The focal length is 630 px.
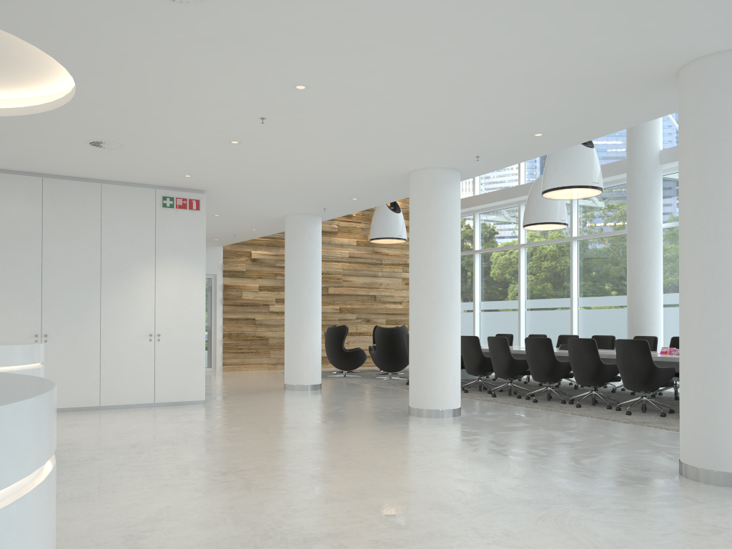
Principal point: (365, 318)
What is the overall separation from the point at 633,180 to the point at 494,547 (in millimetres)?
11029

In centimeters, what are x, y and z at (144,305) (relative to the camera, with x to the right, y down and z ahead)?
(-307, -18, 878)

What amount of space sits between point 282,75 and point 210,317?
11.3m

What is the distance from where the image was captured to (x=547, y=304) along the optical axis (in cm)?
1544

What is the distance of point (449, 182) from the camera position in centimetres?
789

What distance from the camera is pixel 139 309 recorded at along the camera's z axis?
8.74 metres

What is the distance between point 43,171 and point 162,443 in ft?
14.0

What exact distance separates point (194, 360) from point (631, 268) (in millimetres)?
8570

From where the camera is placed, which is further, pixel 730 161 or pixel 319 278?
pixel 319 278

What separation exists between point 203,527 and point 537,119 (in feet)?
15.4

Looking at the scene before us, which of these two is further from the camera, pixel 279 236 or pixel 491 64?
pixel 279 236

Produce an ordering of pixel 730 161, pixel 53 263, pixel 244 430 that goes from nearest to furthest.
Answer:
pixel 730 161 → pixel 244 430 → pixel 53 263

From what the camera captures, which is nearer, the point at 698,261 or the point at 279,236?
the point at 698,261

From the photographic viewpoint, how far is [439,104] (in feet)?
18.4

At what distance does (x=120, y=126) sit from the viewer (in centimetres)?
625

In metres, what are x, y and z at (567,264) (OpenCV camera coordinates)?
(4.75, -1.28, 14.98)

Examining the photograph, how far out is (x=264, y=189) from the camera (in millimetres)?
9119

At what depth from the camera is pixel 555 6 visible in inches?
153

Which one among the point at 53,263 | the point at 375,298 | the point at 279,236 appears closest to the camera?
the point at 53,263

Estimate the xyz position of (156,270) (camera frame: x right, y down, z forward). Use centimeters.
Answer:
(-292, -67, 887)

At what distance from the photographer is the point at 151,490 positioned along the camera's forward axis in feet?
14.3

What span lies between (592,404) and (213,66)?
264 inches

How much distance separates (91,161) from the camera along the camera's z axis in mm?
7584
